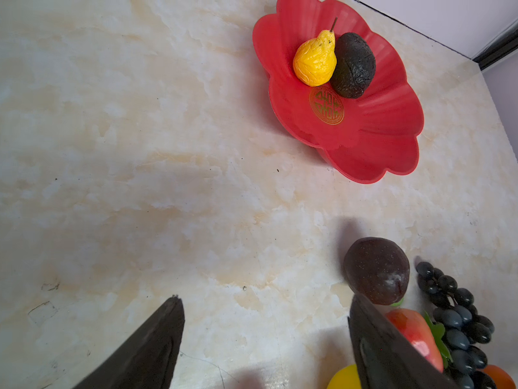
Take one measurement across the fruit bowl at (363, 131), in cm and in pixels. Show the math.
Physical size ≈ 24.2 cm
Edges: (264, 16), (417, 162)
Size in the image = sqrt((417 - 264)^2 + (162 - 16)^2) = 211 px
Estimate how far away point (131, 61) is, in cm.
21.8
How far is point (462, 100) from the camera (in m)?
0.49
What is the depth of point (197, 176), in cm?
21.3
